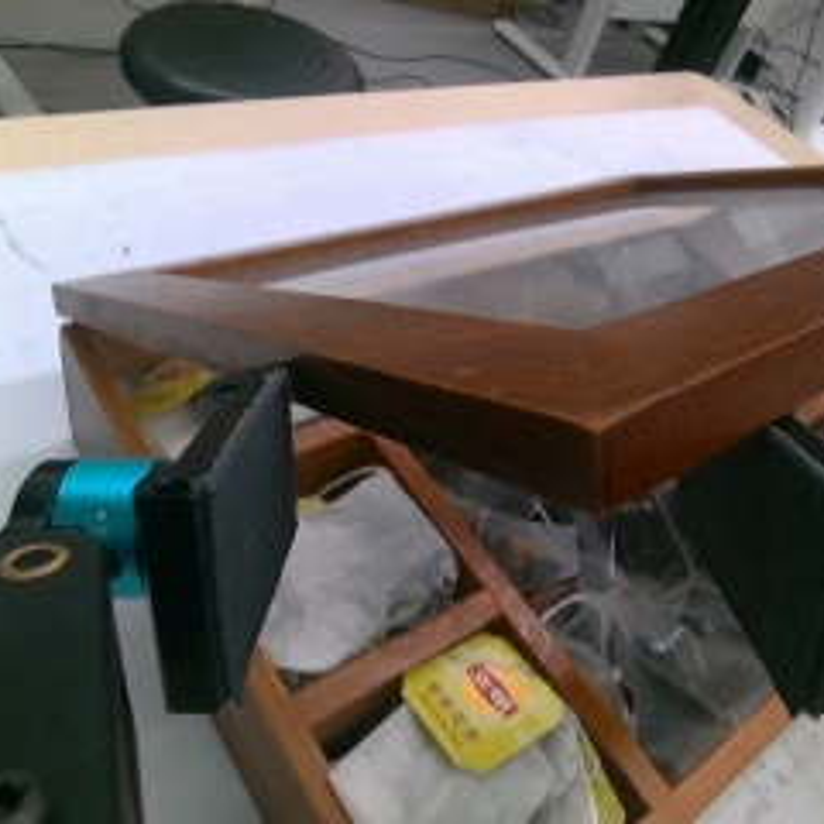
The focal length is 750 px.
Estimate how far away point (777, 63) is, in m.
2.964
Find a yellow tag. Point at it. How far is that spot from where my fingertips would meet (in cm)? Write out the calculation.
Where the fingertips would meet: pixel (486, 461), depth: about 11.4 cm
Yellow tag: pixel (485, 705), depth: about 16.9 cm
Ahead = object depth - fingertip depth = 16.9 - 11.4 = 5.5 cm
Right of the fingertips: about 0.5 cm
Down from the fingertips: about 5.9 cm
Straight-line distance = sqrt(ahead^2 + right^2 + down^2) = sqrt(5.5^2 + 0.5^2 + 5.9^2) = 8.1 cm
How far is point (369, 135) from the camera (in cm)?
45.7
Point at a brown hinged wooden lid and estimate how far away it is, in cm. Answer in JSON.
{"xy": [585, 369], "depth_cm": 8.4}
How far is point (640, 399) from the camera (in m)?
0.074
